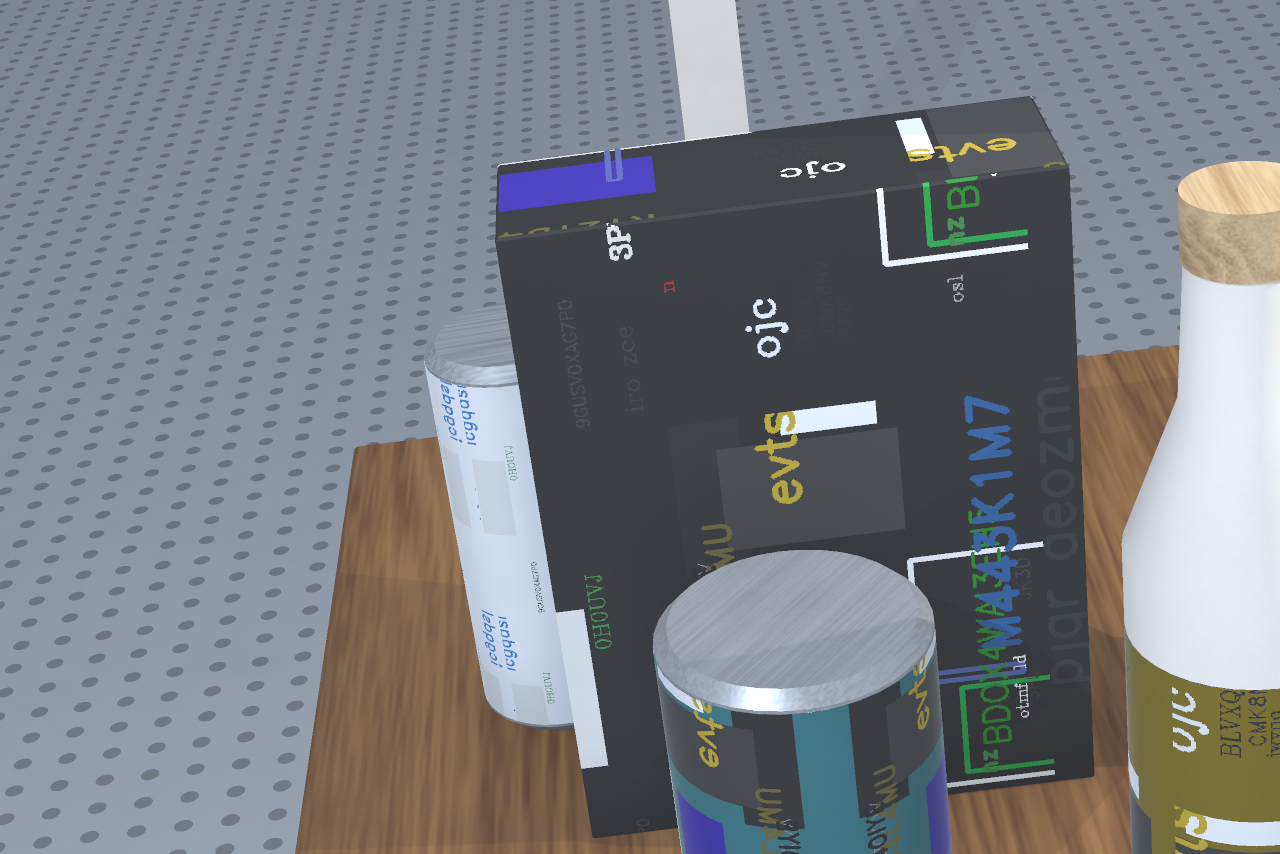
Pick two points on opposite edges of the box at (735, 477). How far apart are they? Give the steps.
Physical size ≈ 15.3 cm
Edge pixels: (538, 503), (1079, 433)
Apparent size = √((1079 - 538)² + (503 - 433)²) = 546 px
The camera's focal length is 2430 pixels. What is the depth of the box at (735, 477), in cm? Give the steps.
Depth = focal length × physical size / apparent size = 2430 × 15.3 / 546 = 68.1 cm
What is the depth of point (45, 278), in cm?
307.4
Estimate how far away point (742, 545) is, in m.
0.69
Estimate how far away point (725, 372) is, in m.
0.67
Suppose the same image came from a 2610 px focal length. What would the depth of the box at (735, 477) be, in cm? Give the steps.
Depth = focal length × physical size / apparent size = 2610 × 15.3 / 546 = 73.1 cm
